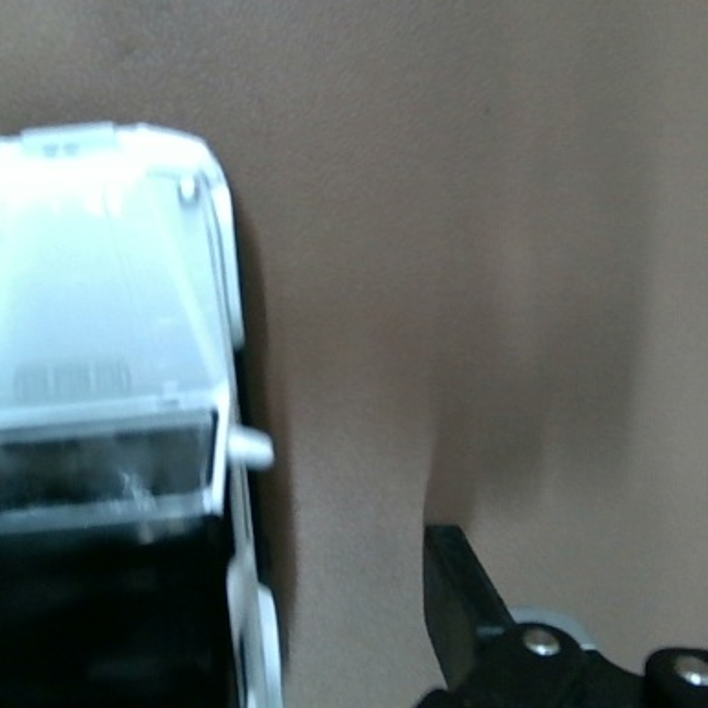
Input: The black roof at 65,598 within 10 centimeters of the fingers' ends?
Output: yes
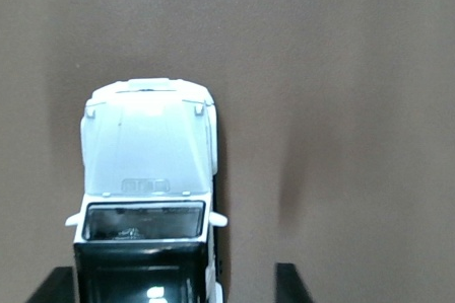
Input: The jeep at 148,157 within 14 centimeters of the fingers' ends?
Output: yes
